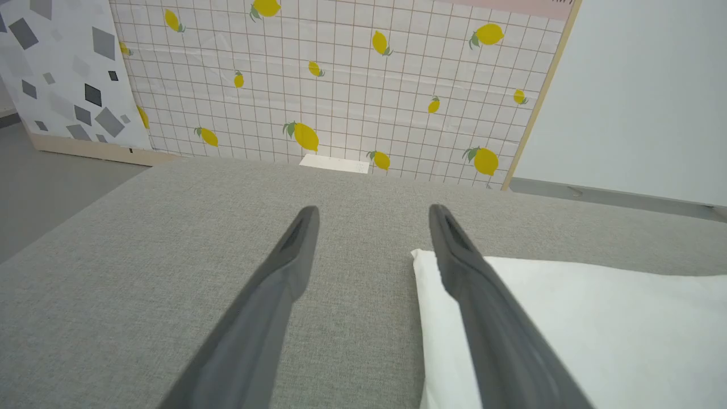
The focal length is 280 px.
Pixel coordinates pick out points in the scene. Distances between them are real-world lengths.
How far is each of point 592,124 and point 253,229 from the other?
1174mm

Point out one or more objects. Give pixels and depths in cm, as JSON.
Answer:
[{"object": "lemon-patterned panel", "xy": [340, 85], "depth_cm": 81.3}]

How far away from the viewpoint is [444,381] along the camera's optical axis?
17.6 cm

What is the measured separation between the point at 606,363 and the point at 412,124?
0.743 metres

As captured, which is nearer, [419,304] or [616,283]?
[419,304]

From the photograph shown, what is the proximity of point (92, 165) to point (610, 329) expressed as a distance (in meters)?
1.471

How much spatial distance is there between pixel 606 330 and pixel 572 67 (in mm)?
964

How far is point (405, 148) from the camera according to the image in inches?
35.28

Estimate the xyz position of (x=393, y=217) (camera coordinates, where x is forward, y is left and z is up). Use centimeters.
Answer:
(32.2, -3.6, -2.5)

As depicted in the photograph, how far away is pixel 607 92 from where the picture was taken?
0.897 meters

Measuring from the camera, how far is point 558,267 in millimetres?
270

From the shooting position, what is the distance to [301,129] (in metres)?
0.896

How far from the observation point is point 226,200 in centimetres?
33.3

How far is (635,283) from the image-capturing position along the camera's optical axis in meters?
0.260

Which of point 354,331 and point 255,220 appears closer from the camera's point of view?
point 354,331

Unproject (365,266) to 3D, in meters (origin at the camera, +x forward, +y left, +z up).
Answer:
(0.254, -0.003, -0.064)

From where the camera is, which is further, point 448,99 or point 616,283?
point 448,99

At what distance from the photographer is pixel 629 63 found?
2.777ft
